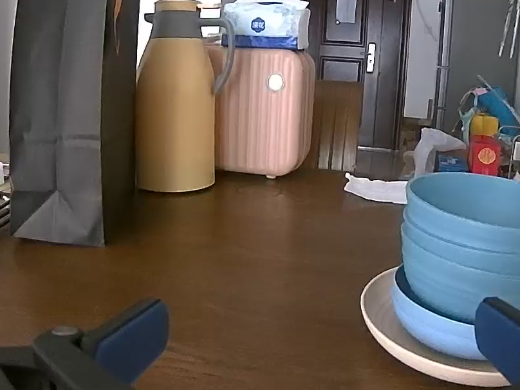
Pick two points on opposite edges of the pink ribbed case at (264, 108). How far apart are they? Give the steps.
True span ~ 22.4 cm
Opposite edges: (260, 174), (268, 49)
Span in the image = sqrt((268 - 260)**2 + (174 - 49)**2) = 125 px
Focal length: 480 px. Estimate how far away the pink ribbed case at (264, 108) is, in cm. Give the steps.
Depth = focal length * true span / span in the image = 480 * 22.4 / 125 = 86.0 cm
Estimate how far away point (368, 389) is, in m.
0.33
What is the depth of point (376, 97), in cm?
519.2
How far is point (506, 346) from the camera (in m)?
0.12
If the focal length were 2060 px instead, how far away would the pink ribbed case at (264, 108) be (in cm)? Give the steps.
Depth = focal length * true span / span in the image = 2060 * 22.4 / 125 = 369.2 cm
